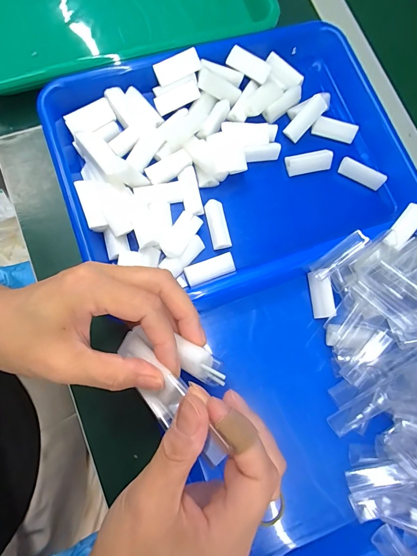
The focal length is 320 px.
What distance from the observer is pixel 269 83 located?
0.334 m

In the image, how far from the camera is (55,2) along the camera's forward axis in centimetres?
35.1

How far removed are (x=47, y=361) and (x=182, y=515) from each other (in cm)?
11.1

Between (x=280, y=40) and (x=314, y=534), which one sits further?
(x=280, y=40)

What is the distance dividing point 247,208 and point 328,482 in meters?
0.262

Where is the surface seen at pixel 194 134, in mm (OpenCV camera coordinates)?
(-14, -143, 319)

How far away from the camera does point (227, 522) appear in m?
0.155

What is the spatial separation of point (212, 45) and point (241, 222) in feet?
0.617

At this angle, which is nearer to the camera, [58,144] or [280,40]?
[58,144]

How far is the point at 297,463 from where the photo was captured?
27.3 centimetres

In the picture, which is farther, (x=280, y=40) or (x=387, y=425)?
(x=280, y=40)

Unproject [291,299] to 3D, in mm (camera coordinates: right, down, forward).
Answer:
(82, 21, 315)

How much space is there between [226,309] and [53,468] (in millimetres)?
232

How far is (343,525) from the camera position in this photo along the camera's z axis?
0.885ft

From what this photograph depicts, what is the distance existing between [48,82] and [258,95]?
0.206m

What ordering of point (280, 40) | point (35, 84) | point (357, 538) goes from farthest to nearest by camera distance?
point (280, 40) > point (35, 84) > point (357, 538)

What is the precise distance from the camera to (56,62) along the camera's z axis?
0.309 metres

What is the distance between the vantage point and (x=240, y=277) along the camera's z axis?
28.0cm

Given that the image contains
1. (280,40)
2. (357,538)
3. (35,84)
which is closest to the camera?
(357,538)

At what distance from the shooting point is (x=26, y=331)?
0.180 metres

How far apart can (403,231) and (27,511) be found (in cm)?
42.3

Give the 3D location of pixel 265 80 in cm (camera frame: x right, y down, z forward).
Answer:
(6.0, -20.6, 33.2)

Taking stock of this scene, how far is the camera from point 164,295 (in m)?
0.208
